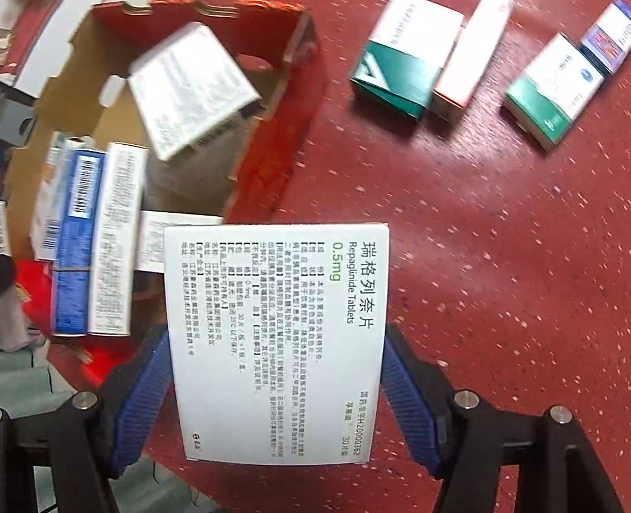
Prompt: quick q: the white rectangular carton located at <277, 344> under 20cm from the cam?
Response: Yes.

Prompt: quick q: the spot at <218, 67> under 10cm from the cam?
Response: No.

Prompt: quick q: the spot at <484, 141> under 50cm from the cam?
Response: Yes.

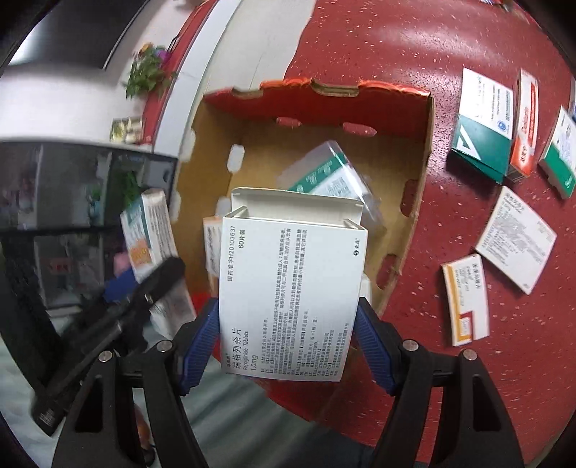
Prompt: quick q: the plant located at <148, 74> under 200cm from the cam?
Response: Yes.

Prompt: quick q: the medicine box located at <292, 288> under 20cm from the cam?
Response: Yes.

Prompt: quick q: the spot at <280, 259> under 20cm from the cam?
Response: Yes.

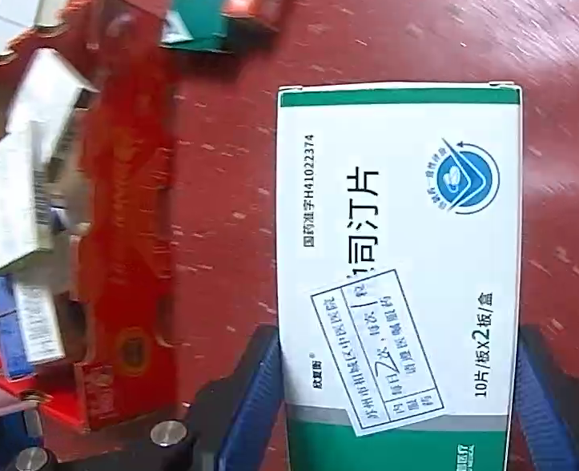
Prompt: quick q: the spot at <422, 130> under 5cm from the cam?
Response: No.

Prompt: quick q: the open red cardboard tray located at <123, 229> under 20cm from the cam?
Response: No.

Prompt: quick q: the spot at <576, 94> under 10cm from the cam?
Response: No.

